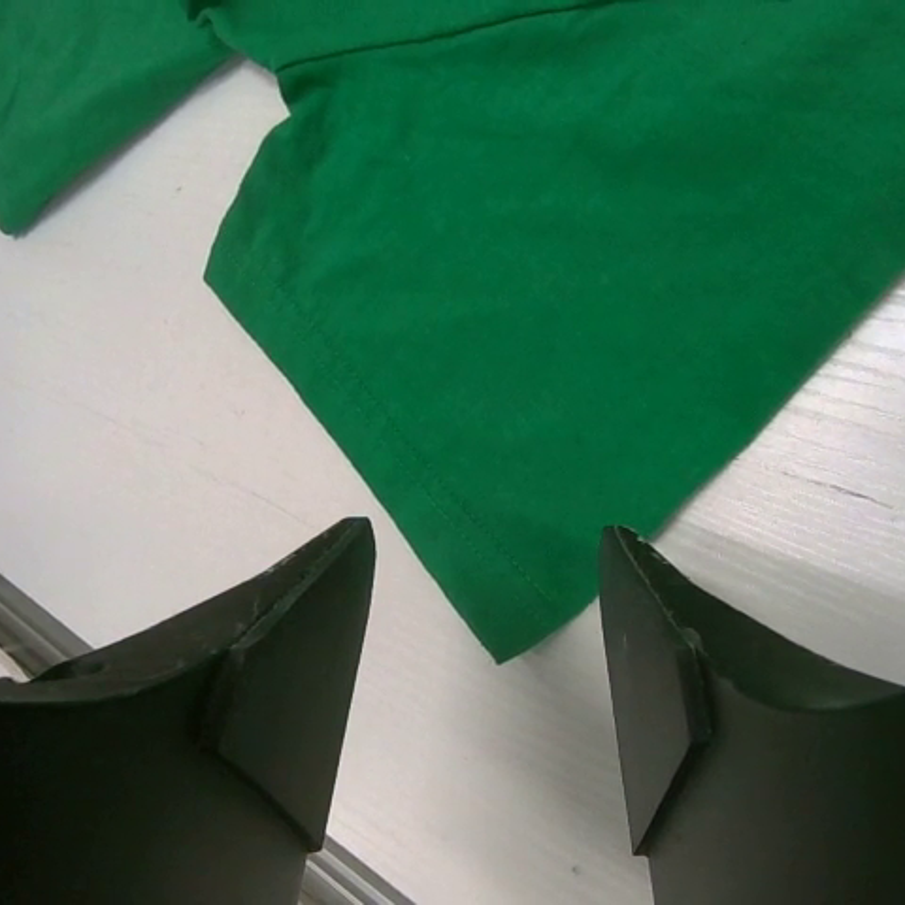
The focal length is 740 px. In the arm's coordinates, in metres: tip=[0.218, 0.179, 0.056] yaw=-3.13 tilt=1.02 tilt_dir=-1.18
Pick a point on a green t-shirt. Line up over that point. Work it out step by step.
Green t-shirt: pixel (543, 246)
Where the gripper would land: (578, 533)
Gap right in the picture ≈ -0.009 m
Gap up in the picture ≈ 0.074 m
Picture right, in the arm's axes = (cos(yaw), sin(yaw)) = (cos(-3.13), sin(-3.13)) = (-1.000, -0.012)
Picture up, in the arm's axes = (-sin(yaw), cos(yaw)) = (0.012, -1.000)
Move = gap right × picture right + gap up × picture up = -0.009 × (-1.000, -0.012) + 0.074 × (0.012, -1.000) = (0.010, -0.074) m
Goal = tip + move = (0.218, 0.179) + (0.010, -0.074) = (0.228, 0.105) m
Length of the move = √(0.010² + (-0.074)²) = 0.075 m
Lined up already (within 0.02 m)? 0.075 ≥ 0.02, so no
